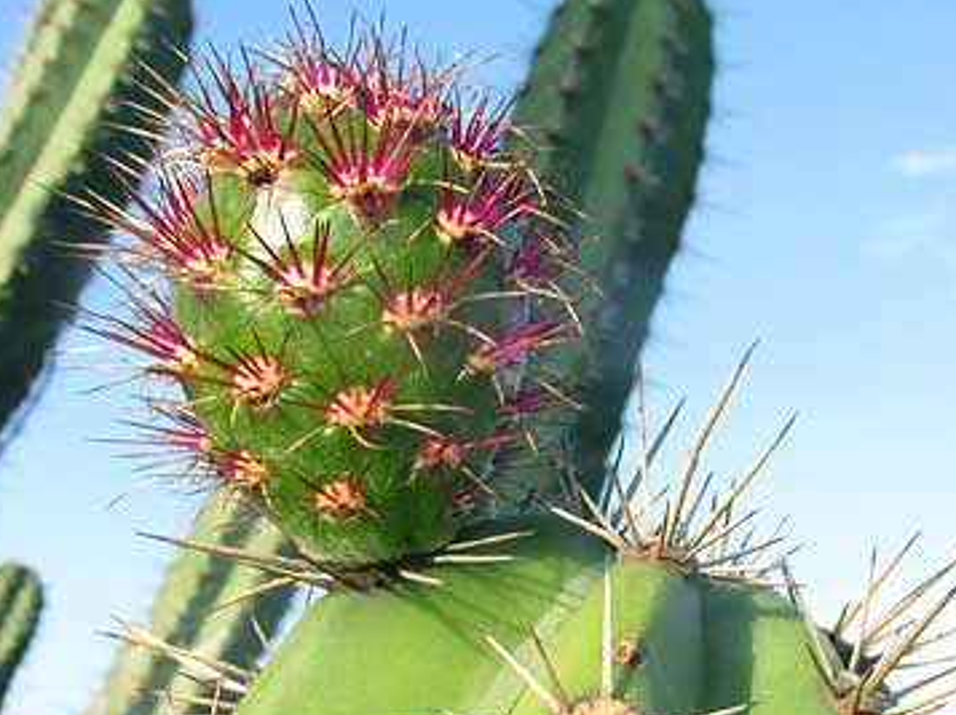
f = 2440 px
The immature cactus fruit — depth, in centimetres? 23.9
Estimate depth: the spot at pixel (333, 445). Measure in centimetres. 24.3
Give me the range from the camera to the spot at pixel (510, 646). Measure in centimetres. 24.6
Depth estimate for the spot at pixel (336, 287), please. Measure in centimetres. 23.8
